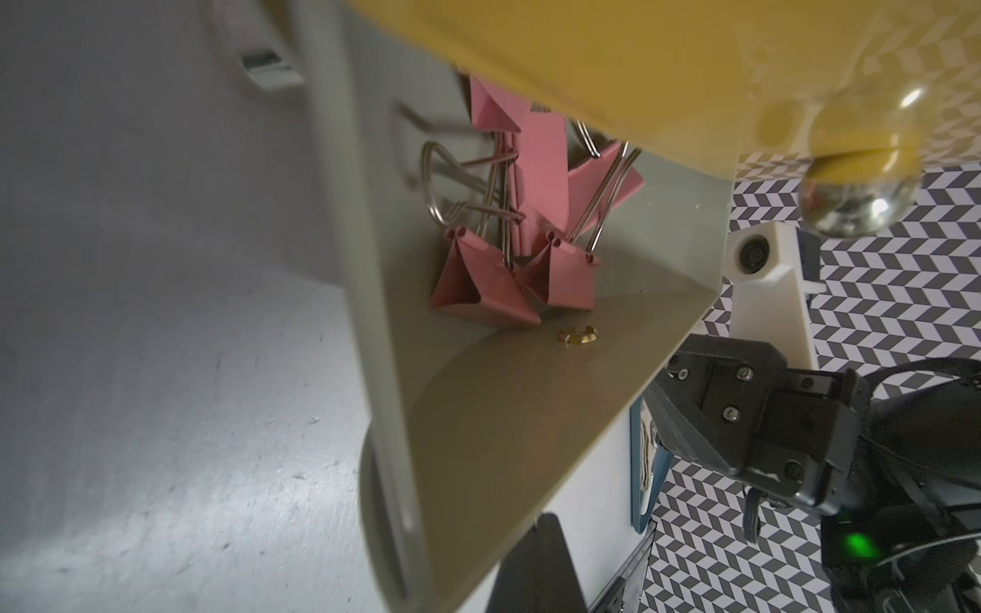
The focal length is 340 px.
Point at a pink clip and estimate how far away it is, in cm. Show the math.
Pixel: (478, 292)
Edges: (481, 322), (500, 250)
Span in pixels = √((500 − 481)² + (322 − 250)²) = 74 px
Physical span ≈ 2.9 cm
Distance from the camera = focal length × physical span ÷ span in pixels = 340 × 2.9 ÷ 74 = 13.3 cm
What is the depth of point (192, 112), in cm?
8.7
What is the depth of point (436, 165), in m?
0.120
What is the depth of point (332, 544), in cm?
14.0
